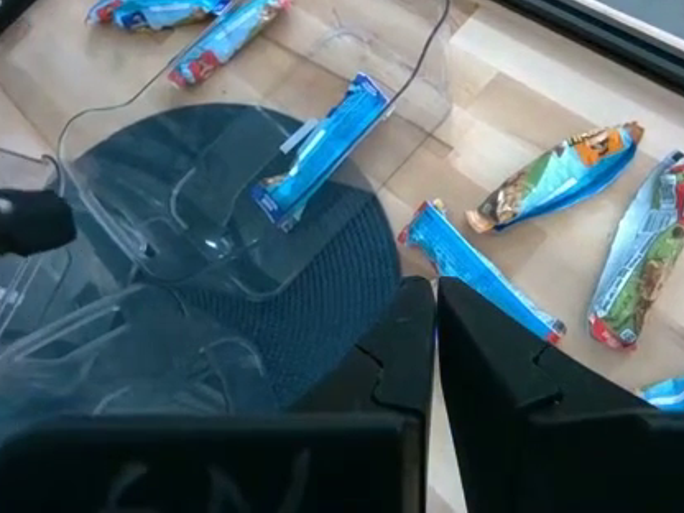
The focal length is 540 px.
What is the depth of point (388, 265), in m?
0.384
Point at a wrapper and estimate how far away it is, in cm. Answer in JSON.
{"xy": [661, 214], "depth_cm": 33.9}
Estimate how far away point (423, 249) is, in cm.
36.7
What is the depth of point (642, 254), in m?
0.326
